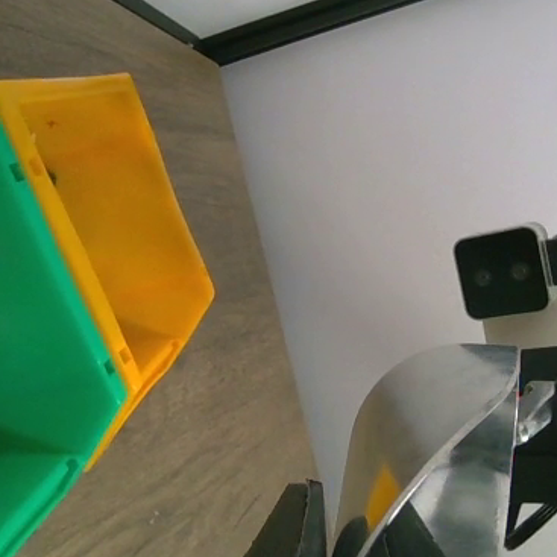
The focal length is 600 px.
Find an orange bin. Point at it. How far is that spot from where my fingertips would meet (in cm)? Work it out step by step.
Where the fingertips would meet: pixel (343, 516), depth ≈ 9.5 cm
Orange bin: pixel (82, 138), depth ≈ 34.3 cm
Forward = object depth - fingertip depth = 34.3 - 9.5 = 24.8 cm
Right of the fingertips ≈ -15.0 cm
Down from the fingertips ≈ -12.8 cm
Distance = √(forward² + right² + down²) = √(24.8² + (-15.0)² + (-12.8)²) = 31.7 cm
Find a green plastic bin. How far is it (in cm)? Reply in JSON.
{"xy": [25, 354], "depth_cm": 25.8}
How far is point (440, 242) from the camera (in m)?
0.723
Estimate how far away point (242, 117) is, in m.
0.757
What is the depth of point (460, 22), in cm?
68.7
